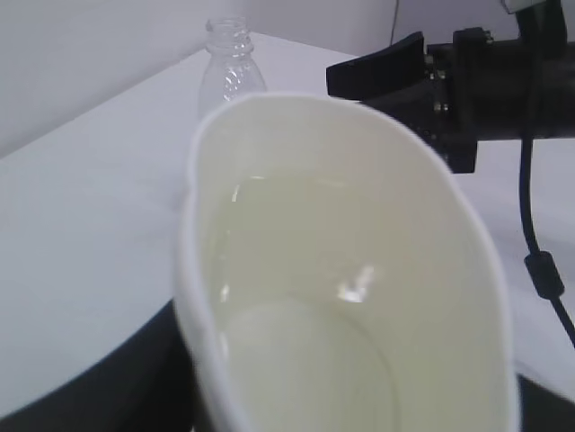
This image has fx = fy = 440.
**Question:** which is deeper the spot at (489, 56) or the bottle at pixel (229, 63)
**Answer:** bottle at pixel (229, 63)

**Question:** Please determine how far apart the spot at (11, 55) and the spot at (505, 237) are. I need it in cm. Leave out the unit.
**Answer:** 51.8

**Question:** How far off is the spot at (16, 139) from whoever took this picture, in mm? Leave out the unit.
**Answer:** 505

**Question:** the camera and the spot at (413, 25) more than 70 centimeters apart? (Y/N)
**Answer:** Y

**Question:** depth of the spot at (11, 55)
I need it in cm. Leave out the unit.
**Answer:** 45.7

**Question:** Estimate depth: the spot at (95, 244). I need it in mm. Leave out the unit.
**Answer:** 387

